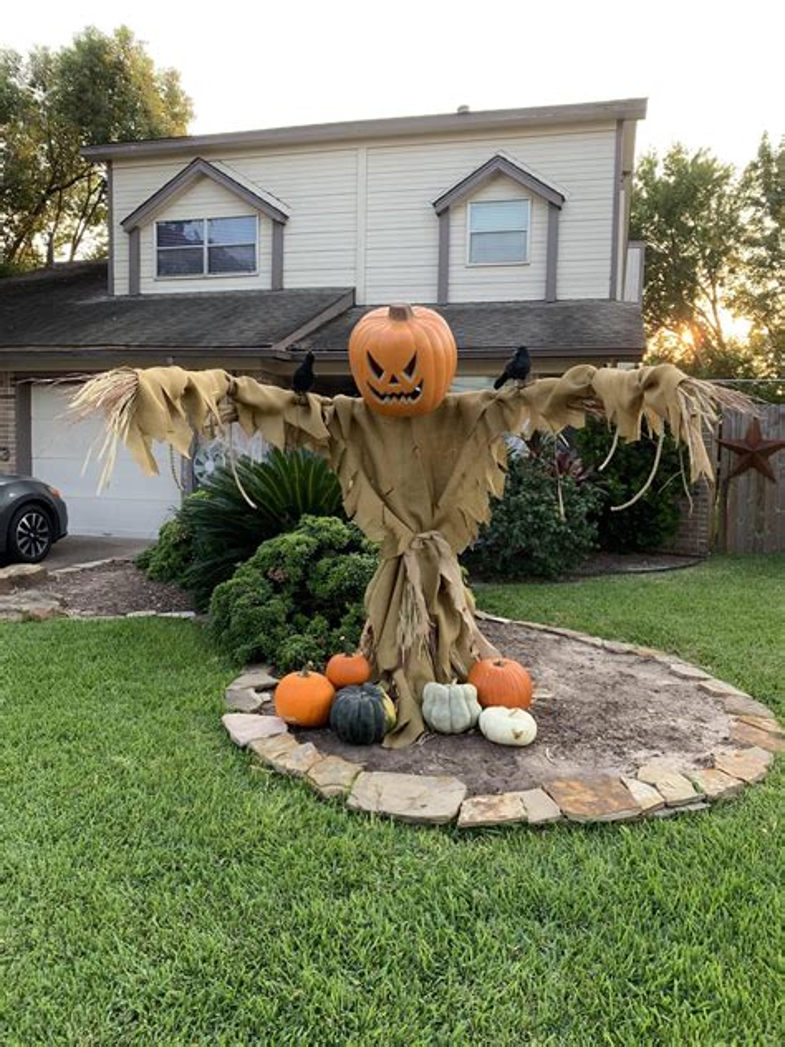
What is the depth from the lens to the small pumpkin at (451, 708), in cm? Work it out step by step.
Opposite edges: (421, 709), (481, 709)
Real span parallel to the image plane ~ 27.4 cm
Span in the image = 481 - 421 = 60 px
Focal length ~ 760 px
Depth = focal length * real span / span in the image = 760 * 27.4 / 60 = 347.1 cm
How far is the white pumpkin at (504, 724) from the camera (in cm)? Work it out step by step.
Opposite edges: (478, 722), (537, 730)
Real span parallel to the image plane ~ 26.4 cm
Span in the image = sqrt((537 - 478)**2 + (730 - 722)**2) = 60 px
Depth = focal length * real span / span in the image = 760 * 26.4 / 60 = 334.4 cm
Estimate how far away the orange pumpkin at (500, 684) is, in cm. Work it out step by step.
Opposite edges: (468, 681), (531, 681)
Real span parallel to the image plane ~ 30.0 cm
Span in the image = 531 - 468 = 63 px
Depth = focal length * real span / span in the image = 760 * 30.0 / 63 = 361.9 cm
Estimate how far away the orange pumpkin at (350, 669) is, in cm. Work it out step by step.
Opposite edges: (324, 671), (371, 671)
Real span parallel to the image plane ~ 22.5 cm
Span in the image = 371 - 324 = 47 px
Depth = focal length * real span / span in the image = 760 * 22.5 / 47 = 363.8 cm
